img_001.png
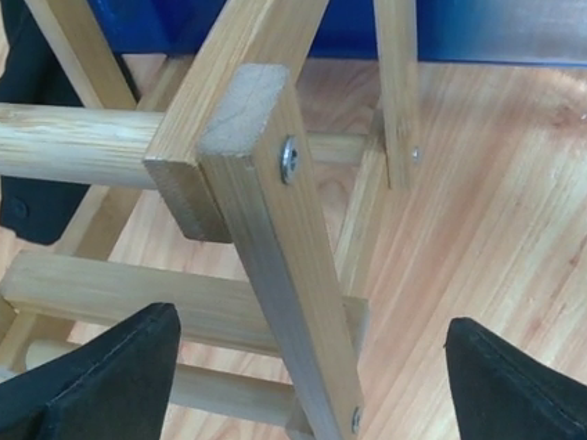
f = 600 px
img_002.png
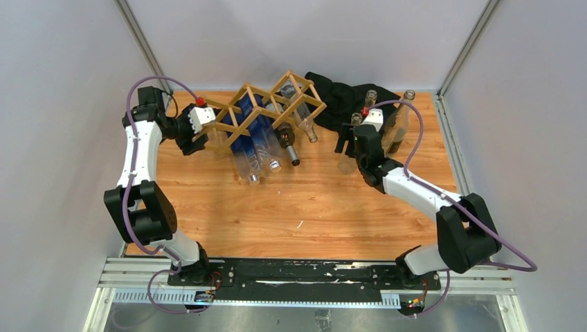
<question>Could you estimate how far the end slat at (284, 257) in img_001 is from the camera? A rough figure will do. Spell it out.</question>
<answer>ten centimetres</answer>
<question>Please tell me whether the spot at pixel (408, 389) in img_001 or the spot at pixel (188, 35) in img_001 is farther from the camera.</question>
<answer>the spot at pixel (408, 389) in img_001</answer>
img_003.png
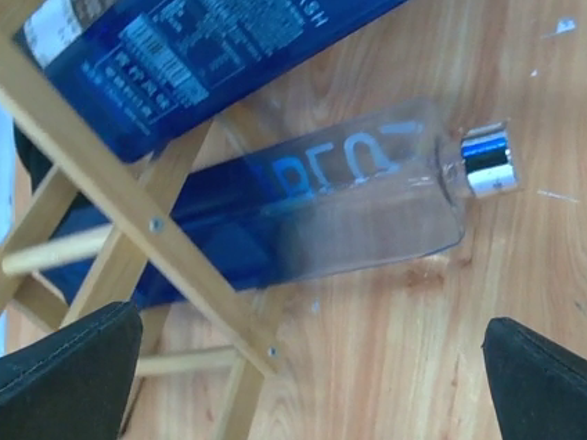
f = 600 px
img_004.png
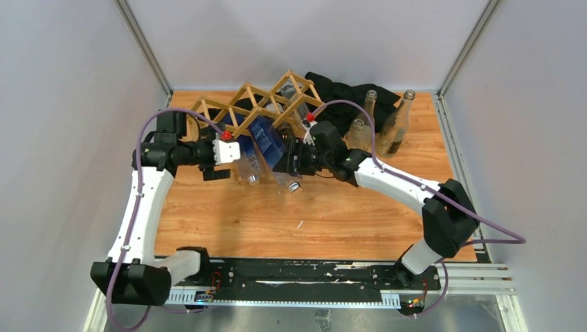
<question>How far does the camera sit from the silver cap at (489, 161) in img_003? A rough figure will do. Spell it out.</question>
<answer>twenty-seven centimetres</answer>
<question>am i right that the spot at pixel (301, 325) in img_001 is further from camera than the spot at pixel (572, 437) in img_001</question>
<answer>yes</answer>
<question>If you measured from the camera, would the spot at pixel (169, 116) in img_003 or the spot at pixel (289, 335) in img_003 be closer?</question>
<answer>the spot at pixel (169, 116) in img_003</answer>
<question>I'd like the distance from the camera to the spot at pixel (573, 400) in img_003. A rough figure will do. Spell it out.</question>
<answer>nine centimetres</answer>
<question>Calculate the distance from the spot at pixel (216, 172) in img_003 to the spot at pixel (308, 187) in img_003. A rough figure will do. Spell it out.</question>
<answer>seven centimetres</answer>
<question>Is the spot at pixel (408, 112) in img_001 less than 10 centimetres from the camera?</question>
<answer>no</answer>
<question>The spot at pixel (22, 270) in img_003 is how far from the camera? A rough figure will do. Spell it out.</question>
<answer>thirty-three centimetres</answer>
